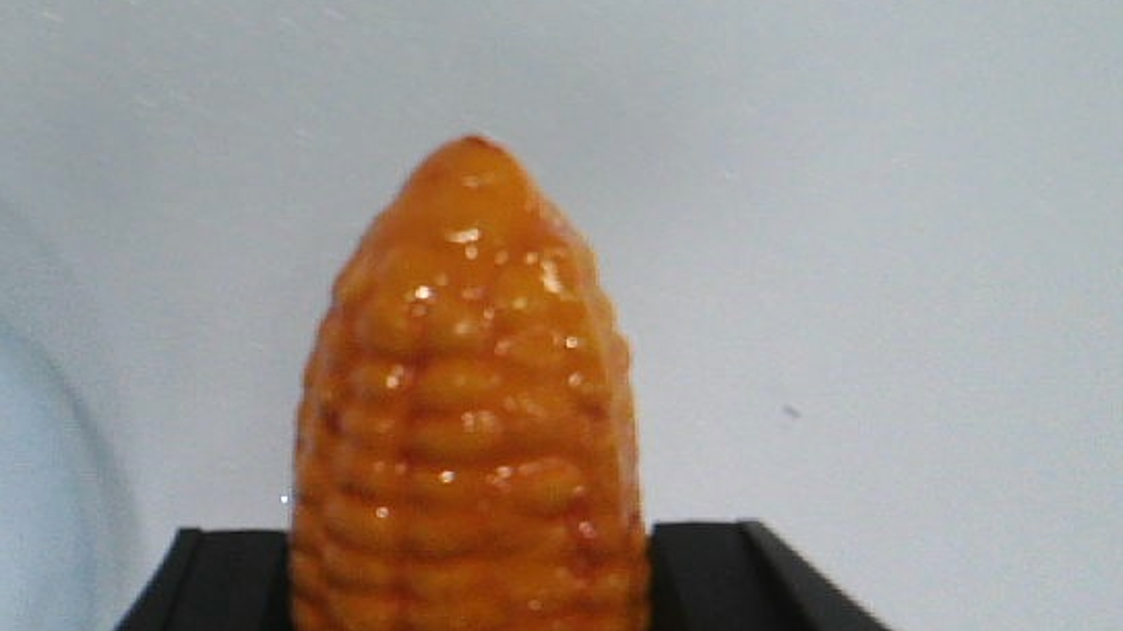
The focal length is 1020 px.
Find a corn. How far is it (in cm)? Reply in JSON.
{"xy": [472, 574], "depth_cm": 9.5}
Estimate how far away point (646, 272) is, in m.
0.223
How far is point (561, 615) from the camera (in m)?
0.096
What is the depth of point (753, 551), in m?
0.105
